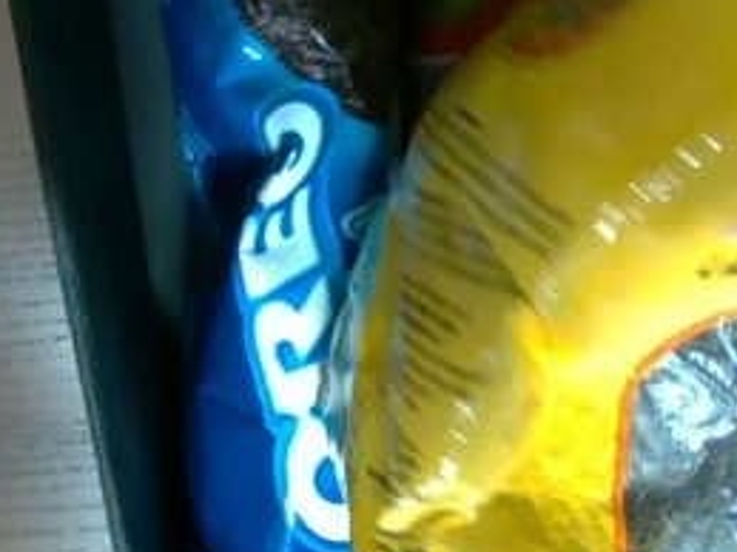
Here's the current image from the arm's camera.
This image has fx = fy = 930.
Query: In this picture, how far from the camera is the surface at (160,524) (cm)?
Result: 16.1
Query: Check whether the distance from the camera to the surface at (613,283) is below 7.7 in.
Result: yes
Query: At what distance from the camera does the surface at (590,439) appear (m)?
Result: 0.121
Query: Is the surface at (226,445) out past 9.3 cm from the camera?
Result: yes
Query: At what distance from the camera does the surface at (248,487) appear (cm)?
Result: 16.0
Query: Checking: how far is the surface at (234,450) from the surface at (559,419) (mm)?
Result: 63
